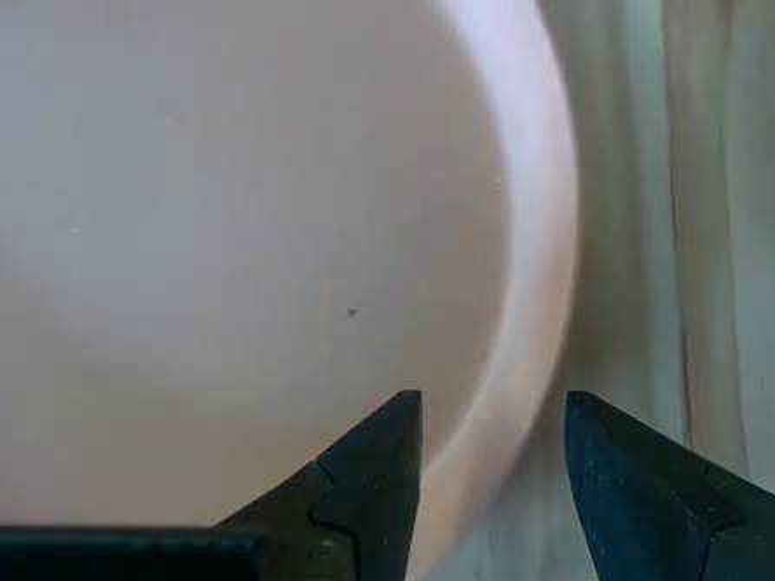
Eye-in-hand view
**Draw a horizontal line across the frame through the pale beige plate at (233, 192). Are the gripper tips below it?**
Yes.

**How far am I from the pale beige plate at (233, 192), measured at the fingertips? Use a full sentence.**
The gap between the jaw tips and the pale beige plate at (233, 192) is about 7.8 centimeters.

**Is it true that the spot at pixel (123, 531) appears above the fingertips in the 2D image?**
No.

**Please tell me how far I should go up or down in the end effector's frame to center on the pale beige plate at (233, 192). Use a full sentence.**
The up/down move of the end effector in its own frame that lines it up with the pale beige plate at (233, 192) is 3.8 centimeters up.

